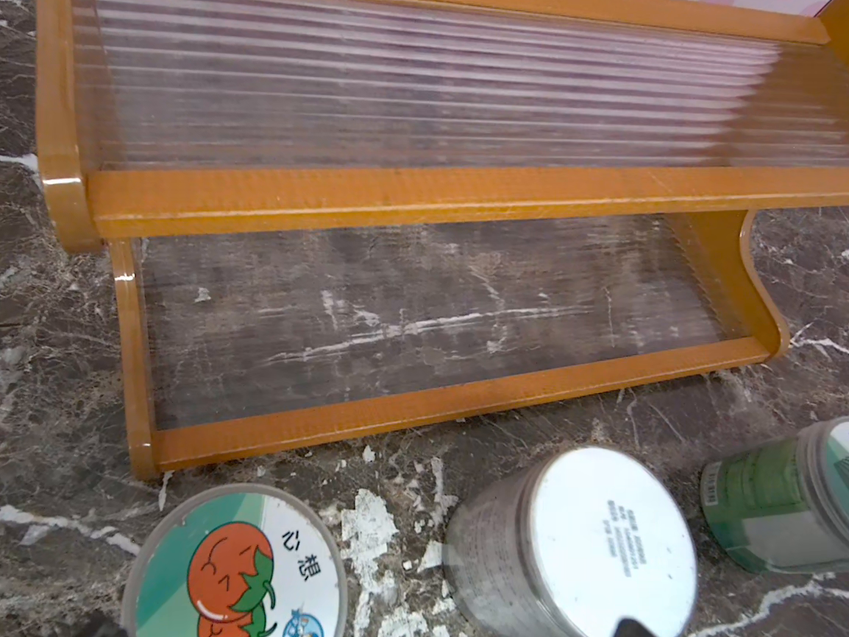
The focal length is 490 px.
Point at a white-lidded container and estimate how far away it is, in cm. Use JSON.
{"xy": [568, 553], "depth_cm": 21.2}
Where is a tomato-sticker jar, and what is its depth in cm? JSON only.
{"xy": [235, 593], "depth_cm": 18.6}
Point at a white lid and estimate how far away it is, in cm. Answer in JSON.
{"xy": [612, 546], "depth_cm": 21.8}
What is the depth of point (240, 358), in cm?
31.2
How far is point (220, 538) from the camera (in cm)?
19.2
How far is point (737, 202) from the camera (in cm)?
24.1
